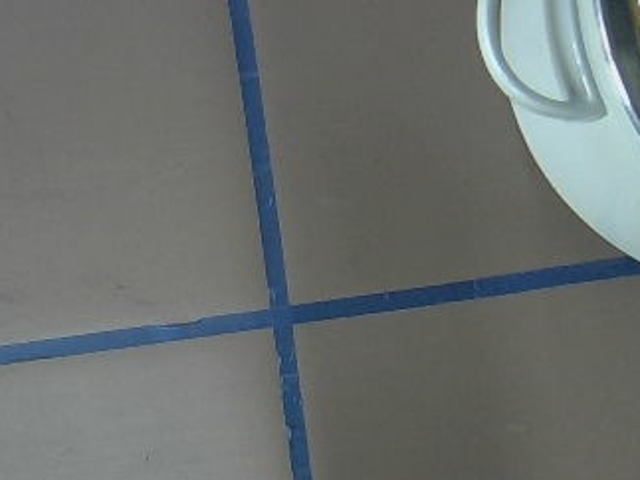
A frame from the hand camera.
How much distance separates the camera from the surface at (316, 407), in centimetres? 46.5 centimetres
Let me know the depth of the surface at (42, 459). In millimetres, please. 456 millimetres
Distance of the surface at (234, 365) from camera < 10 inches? no
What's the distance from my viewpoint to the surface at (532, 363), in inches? 18.6 inches
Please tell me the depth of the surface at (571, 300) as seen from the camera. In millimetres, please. 473 millimetres
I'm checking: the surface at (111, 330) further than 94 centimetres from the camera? no
